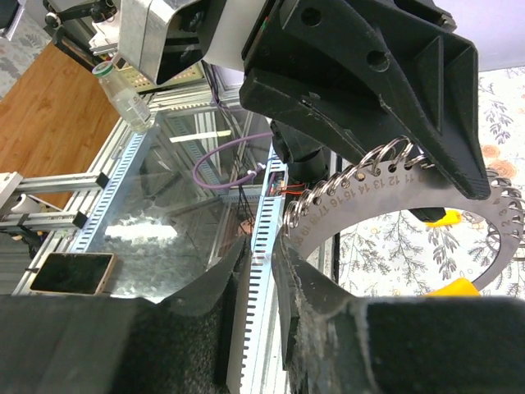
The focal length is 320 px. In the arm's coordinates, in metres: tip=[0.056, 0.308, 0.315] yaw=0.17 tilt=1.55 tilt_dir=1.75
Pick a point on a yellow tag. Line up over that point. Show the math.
Yellow tag: pixel (453, 217)
Going straight down, the gripper lands at: (337, 372)
Offset right in the picture ~ 0.186 m
Offset up in the picture ~ 0.183 m
Picture right, in the arm's axes = (cos(yaw), sin(yaw)) = (cos(0.17), sin(0.17)) = (0.986, 0.169)
Picture up, in the arm's axes = (-sin(yaw), cos(yaw)) = (-0.169, 0.986)
Move = offset right * picture right + offset up * picture up = 0.186 * (0.986, 0.169) + 0.183 * (-0.169, 0.986) = (0.152, 0.212) m
New position = tip + move = (0.056, 0.308) + (0.152, 0.212) = (0.208, 0.520) m
Distance to move = sqrt(0.152**2 + 0.212**2) = 0.261 m
Lined up already (within 0.02 m)? 0.261 >= 0.02, so no
